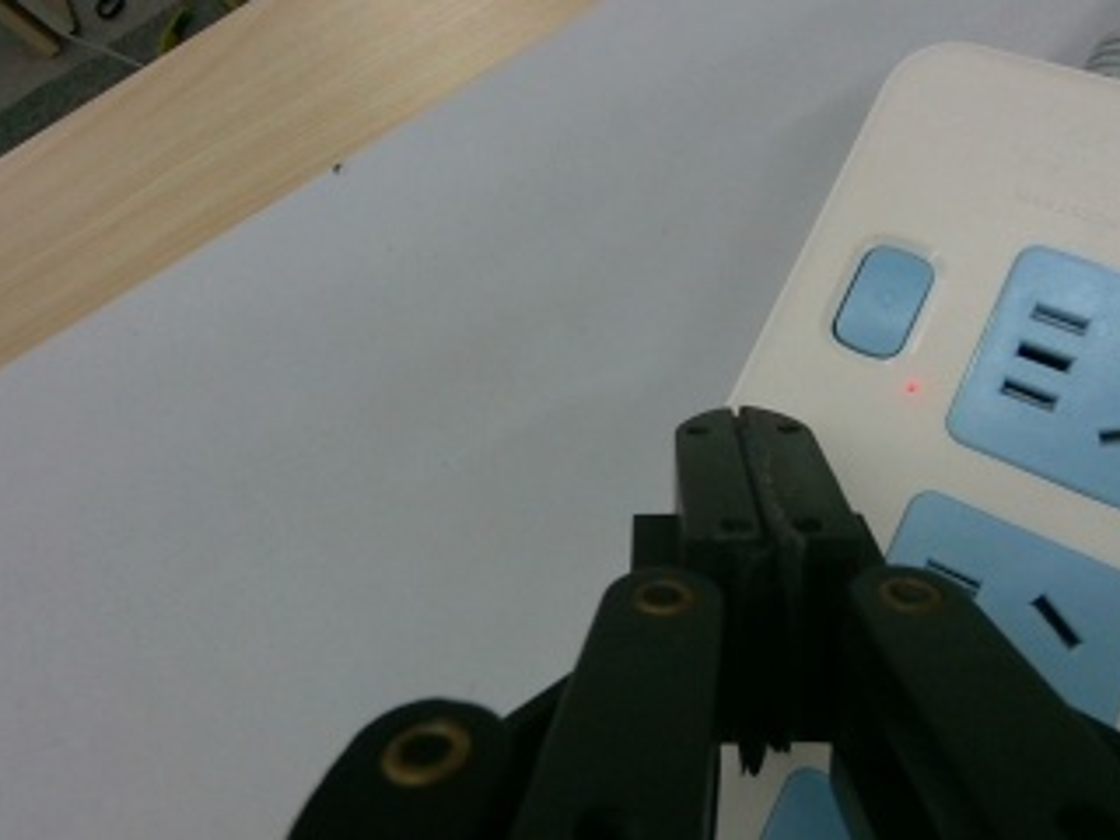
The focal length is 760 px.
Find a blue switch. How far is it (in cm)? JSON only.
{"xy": [890, 285], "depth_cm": 12.0}
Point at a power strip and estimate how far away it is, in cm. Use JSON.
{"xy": [1027, 341], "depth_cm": 11.3}
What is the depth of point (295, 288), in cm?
17.9
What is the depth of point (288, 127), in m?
0.226
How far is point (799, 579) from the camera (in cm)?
7.6
